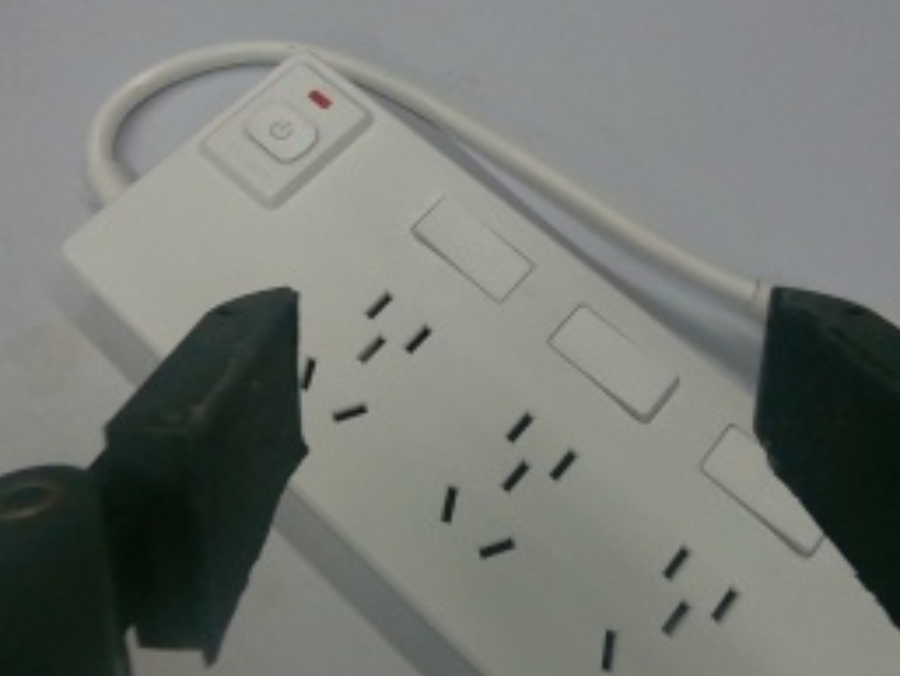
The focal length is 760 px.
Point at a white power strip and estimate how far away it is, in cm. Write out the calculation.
Location: (541, 499)
Opposite edges: (362, 605), (651, 320)
Size in the image = √((651 − 362)² + (605 − 320)²) = 406 px
Real size ≈ 9.6 cm
Depth = focal length × real size / size in the image = 760 × 9.6 / 406 = 18.0 cm
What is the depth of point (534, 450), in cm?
16.9
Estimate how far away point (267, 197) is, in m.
0.191
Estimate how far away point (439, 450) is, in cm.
16.9
